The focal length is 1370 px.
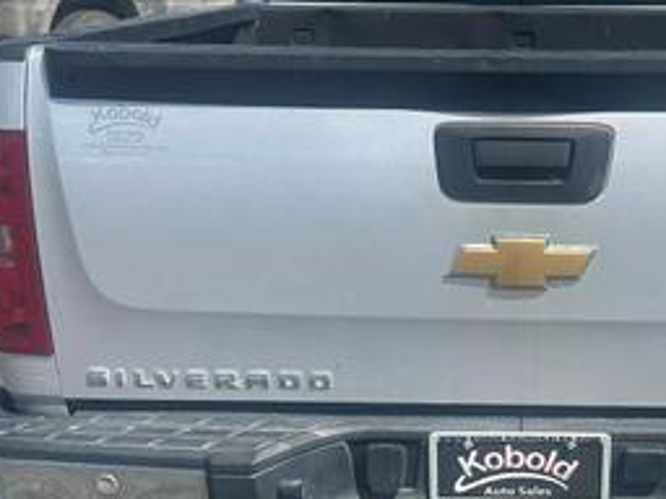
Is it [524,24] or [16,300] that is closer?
[16,300]

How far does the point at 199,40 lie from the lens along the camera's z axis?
432cm

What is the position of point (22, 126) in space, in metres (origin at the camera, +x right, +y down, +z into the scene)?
(-0.63, -0.25, 2.88)

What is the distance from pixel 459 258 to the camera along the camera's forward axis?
109 inches

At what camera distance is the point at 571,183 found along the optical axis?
107 inches

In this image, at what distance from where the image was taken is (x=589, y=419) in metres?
2.86

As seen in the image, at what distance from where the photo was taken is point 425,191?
2758mm

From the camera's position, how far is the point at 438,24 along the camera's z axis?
15.7 feet

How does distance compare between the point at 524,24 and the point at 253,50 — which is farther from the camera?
the point at 524,24

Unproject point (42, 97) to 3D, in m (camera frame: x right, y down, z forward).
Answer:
(-0.58, -0.31, 2.88)

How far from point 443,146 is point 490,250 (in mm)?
231

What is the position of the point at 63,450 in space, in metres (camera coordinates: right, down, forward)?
(-0.55, 0.42, 2.92)

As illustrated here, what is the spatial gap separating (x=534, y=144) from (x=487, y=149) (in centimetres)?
9

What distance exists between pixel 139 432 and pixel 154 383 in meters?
0.11

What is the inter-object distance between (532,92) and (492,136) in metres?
0.12

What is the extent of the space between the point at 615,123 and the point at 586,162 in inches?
3.8

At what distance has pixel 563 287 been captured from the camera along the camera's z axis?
278 cm

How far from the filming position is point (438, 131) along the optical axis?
8.99 ft

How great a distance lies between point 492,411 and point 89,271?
0.89 meters

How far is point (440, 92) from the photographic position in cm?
274
